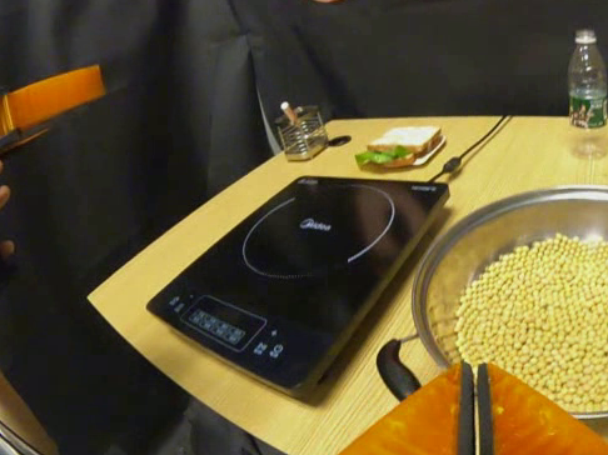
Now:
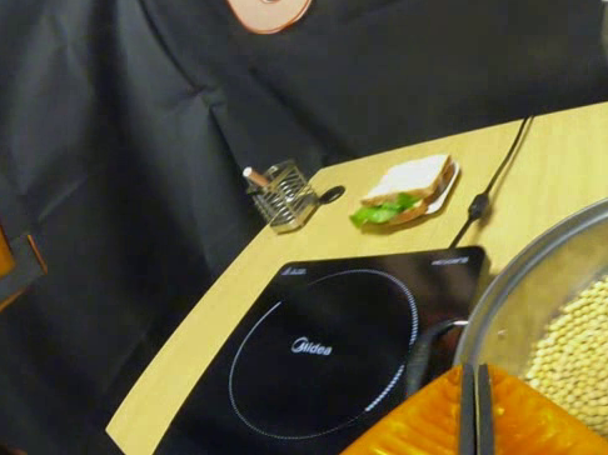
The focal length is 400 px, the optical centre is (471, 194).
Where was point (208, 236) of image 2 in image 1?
[216, 159]
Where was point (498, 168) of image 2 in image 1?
[474, 144]
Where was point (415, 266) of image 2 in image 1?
[400, 188]
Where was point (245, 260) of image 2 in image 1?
[257, 177]
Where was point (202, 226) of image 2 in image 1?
[213, 149]
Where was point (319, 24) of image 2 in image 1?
[365, 5]
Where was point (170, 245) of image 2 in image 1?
[183, 158]
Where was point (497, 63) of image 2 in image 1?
[495, 68]
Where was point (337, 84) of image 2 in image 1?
[364, 56]
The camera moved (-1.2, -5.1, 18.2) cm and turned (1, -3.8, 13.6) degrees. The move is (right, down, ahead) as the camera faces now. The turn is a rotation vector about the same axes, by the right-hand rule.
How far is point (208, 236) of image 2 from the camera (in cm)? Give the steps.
Match in image 1: (216, 159)
Lens distortion: too large to triangulate
Depth by eye ≈ 84.0 cm
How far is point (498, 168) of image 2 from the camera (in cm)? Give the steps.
Match in image 1: (474, 144)
Lens distortion: too large to triangulate
Depth by eye ≈ 54.0 cm
